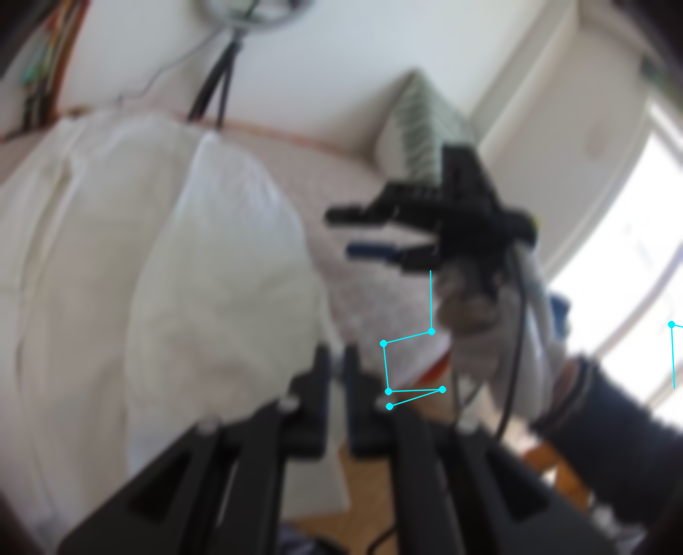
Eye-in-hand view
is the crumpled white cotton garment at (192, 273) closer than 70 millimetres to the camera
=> no
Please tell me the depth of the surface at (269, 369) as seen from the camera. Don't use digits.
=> one hundred forty-six millimetres
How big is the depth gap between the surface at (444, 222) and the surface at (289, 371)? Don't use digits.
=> thirty-four millimetres
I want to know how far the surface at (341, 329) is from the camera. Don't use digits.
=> two hundred fifteen millimetres
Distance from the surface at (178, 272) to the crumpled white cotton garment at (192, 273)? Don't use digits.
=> ten millimetres
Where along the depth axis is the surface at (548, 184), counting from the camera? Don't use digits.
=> nine hundred eighty-one millimetres
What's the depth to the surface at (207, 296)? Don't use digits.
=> one hundred fifty-seven millimetres
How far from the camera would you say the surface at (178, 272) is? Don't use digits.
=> one hundred fifty-seven millimetres
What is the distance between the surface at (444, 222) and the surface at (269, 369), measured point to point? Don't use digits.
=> one hundred sixty-one millimetres
